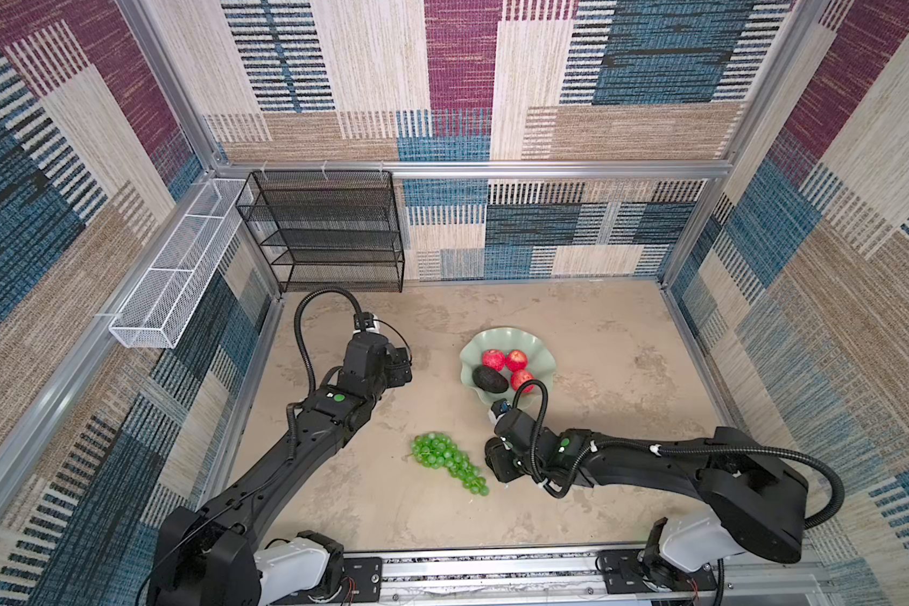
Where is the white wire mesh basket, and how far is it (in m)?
(154, 315), 0.713 m
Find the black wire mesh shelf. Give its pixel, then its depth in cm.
(317, 231), 112.1 cm
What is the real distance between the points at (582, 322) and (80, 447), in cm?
107.6
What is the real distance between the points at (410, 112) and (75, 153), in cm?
57.6
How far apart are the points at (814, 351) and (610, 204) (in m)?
0.553
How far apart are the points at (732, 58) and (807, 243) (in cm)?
39.4
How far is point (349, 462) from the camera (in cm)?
89.5
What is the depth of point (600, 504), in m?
0.832
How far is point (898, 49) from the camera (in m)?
0.603
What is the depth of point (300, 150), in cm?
94.0
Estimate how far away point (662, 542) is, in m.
0.635
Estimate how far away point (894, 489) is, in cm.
62.7
